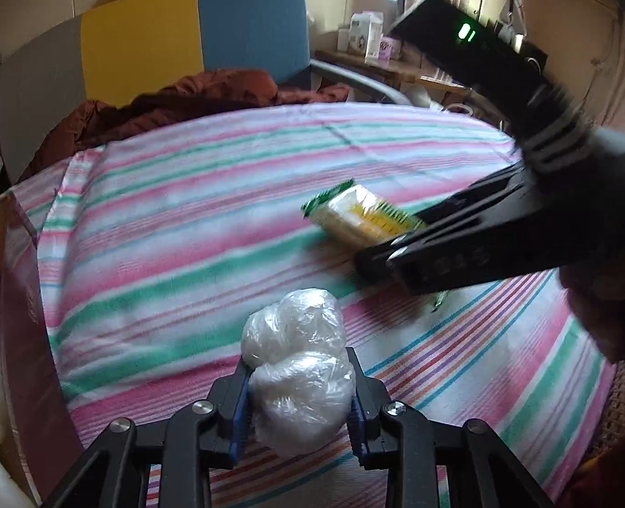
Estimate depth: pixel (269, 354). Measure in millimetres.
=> approximately 92 mm
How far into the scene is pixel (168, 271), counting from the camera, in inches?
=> approximately 6.4 in
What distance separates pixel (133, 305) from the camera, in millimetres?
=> approximately 141 mm
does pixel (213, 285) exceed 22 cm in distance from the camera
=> no
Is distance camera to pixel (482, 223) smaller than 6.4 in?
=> yes
